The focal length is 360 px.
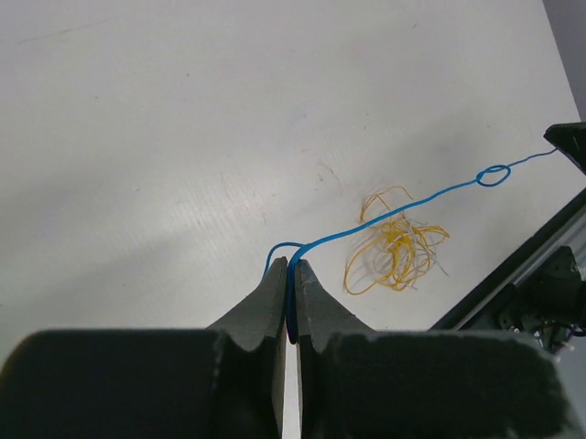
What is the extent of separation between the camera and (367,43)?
42.3cm

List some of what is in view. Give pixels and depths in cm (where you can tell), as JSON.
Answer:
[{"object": "blue cable", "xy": [403, 208]}, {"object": "knot", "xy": [493, 176], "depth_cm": 50.9}]

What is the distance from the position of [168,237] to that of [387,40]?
347 mm

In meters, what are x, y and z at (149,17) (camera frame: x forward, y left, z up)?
(0.323, 0.133, 0.188)

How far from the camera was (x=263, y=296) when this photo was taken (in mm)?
100

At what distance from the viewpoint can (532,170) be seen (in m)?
0.546

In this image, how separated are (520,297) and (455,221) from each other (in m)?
0.166

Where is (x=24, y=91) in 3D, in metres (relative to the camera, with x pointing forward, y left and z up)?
(0.282, 0.216, 0.106)

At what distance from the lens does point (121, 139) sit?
1.020ft

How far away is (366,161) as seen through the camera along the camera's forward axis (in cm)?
41.9

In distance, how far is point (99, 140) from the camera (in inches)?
11.96

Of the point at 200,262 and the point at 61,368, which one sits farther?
the point at 200,262

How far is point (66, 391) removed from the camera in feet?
0.099

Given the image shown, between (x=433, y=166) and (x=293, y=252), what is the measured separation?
0.225m

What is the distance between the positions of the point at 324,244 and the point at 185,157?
0.169 metres

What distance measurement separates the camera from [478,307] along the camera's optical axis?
491 mm

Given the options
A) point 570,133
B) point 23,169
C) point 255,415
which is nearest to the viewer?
point 255,415

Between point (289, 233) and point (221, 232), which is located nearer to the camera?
point (221, 232)
